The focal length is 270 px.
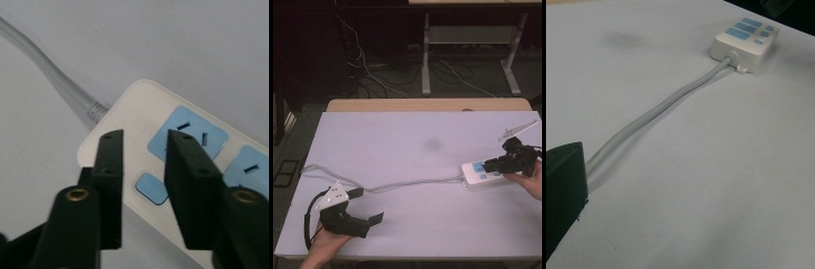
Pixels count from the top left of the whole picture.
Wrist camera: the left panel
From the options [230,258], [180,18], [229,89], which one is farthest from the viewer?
[180,18]

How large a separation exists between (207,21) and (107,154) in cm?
17.0

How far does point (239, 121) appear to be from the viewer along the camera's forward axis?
18.4cm

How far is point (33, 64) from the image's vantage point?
0.731 ft

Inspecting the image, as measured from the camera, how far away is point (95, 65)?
0.702 ft

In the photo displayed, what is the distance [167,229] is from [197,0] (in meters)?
0.181

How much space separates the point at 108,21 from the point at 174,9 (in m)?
0.056

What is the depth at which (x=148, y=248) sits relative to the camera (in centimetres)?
16.5

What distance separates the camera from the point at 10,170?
193 millimetres

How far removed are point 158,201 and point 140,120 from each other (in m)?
0.048

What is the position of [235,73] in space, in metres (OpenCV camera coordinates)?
(0.072, -0.044, 0.197)

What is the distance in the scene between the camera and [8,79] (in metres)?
0.221

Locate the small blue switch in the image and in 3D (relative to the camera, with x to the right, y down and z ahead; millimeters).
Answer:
(151, 188), at (9, 29, 148)

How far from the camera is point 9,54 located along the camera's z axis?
0.230 metres

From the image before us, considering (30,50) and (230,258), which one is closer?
(230,258)

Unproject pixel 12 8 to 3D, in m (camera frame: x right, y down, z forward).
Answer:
(-0.115, -0.120, 0.248)

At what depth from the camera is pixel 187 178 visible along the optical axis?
0.267ft

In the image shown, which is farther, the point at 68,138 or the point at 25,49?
the point at 25,49
